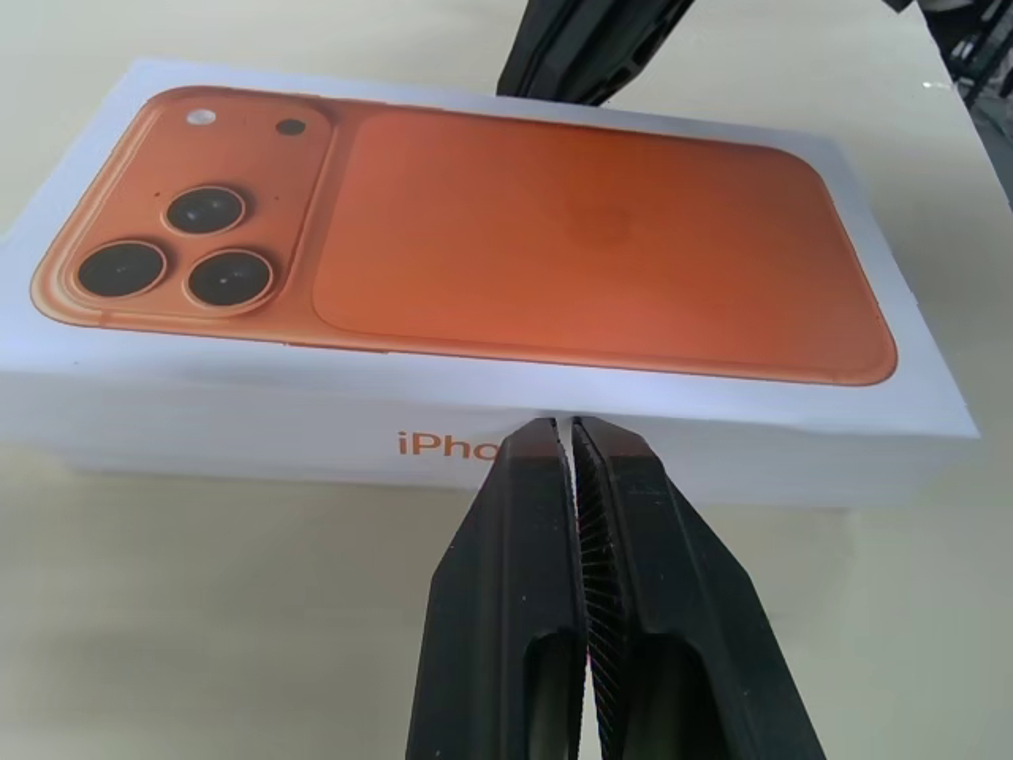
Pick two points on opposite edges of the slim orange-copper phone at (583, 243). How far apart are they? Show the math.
Actual span ≈ 15.7 cm
Endpoints: (80, 201), (860, 267)
Apparent span = √((860 − 80)² + (267 − 201)²) = 783 px
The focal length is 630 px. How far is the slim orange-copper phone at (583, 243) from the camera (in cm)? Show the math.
Depth = focal length × actual span ÷ apparent span = 630 × 15.7 ÷ 783 = 12.6 cm
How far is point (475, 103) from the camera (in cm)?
14.7
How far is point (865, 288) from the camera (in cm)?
12.3
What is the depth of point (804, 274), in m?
0.124
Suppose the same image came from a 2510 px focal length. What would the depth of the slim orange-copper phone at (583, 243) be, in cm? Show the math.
Depth = focal length × actual span ÷ apparent span = 2510 × 15.7 ÷ 783 = 50.3 cm
